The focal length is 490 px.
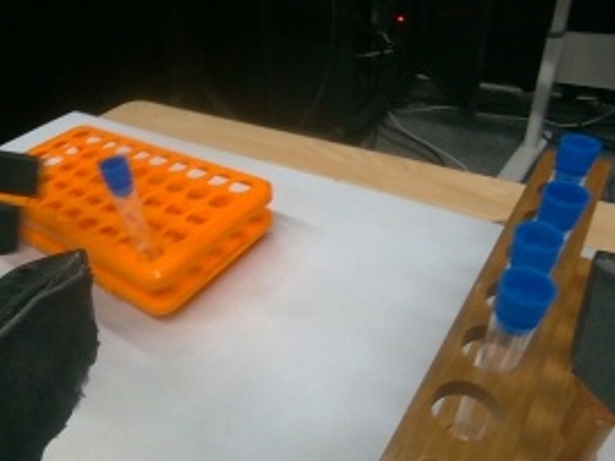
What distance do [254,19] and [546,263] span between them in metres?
1.506

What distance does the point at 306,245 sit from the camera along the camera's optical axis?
0.379 m

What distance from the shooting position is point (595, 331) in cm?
8.5

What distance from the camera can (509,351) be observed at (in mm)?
169

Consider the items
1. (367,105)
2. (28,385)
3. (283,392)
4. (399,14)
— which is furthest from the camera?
(399,14)

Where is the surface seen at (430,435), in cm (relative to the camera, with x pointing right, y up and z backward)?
(4.0, -6.6, -15.9)

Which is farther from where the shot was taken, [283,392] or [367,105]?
[367,105]

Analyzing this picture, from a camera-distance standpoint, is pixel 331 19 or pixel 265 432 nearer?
pixel 265 432

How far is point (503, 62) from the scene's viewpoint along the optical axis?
2061 mm

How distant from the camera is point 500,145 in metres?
1.773

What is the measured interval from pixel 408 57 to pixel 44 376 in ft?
7.164

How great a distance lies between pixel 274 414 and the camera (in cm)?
26.3

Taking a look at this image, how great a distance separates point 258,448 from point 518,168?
5.023 feet

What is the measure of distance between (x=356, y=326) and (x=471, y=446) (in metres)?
0.157

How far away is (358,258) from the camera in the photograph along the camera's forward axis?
0.362 meters

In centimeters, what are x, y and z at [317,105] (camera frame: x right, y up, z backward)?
(3.2, 41.8, -165.2)

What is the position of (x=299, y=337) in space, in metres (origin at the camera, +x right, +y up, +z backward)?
(-0.005, -0.067, -0.305)

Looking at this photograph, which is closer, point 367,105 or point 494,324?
point 494,324

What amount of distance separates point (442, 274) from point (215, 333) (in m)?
0.159

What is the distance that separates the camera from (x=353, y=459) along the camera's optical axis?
24.1cm

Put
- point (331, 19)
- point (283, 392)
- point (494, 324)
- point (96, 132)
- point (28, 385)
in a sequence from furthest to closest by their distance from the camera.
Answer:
point (331, 19) > point (96, 132) > point (283, 392) > point (494, 324) > point (28, 385)

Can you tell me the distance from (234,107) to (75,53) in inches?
21.34

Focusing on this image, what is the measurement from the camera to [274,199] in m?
0.432
